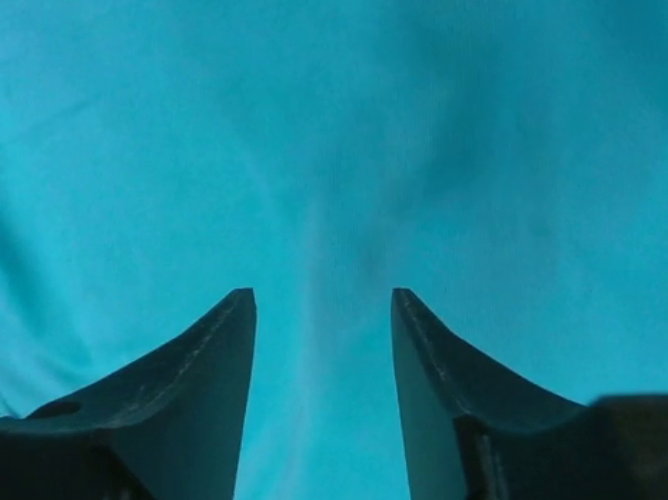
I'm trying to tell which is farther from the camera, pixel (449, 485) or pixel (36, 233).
Pixel (36, 233).
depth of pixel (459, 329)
About 207 millimetres.
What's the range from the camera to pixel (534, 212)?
About 174 millimetres.
